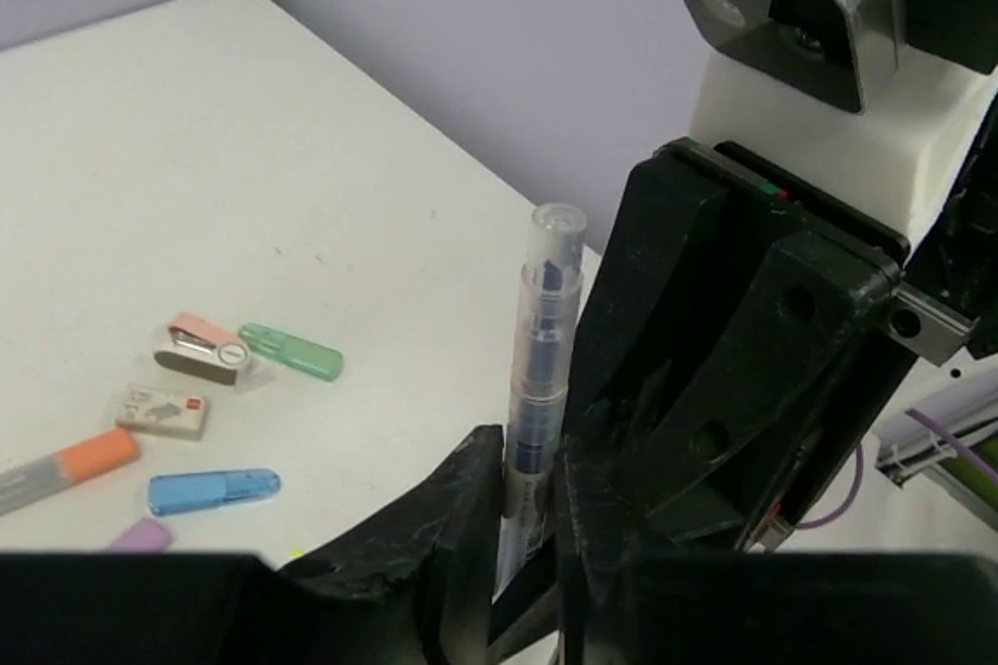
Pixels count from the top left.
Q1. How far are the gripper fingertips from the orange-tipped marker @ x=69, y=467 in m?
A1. 0.425 metres

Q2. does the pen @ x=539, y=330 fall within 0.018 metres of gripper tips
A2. no

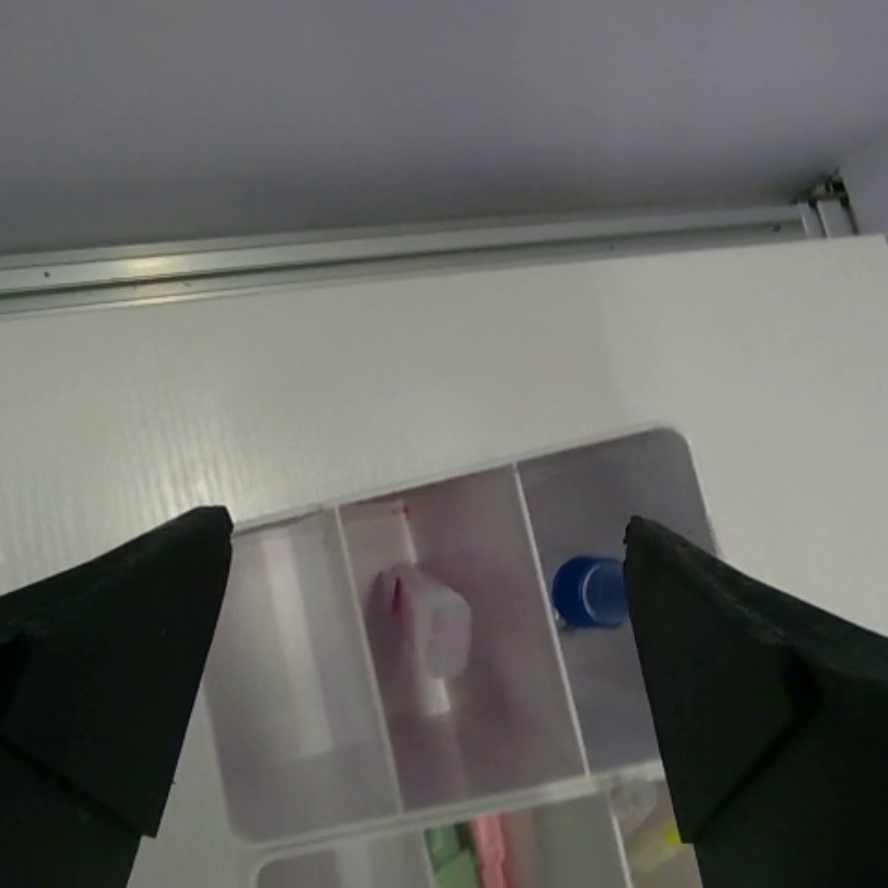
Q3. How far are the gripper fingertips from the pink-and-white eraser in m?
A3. 0.124 metres

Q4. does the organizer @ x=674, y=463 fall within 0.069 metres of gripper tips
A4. no

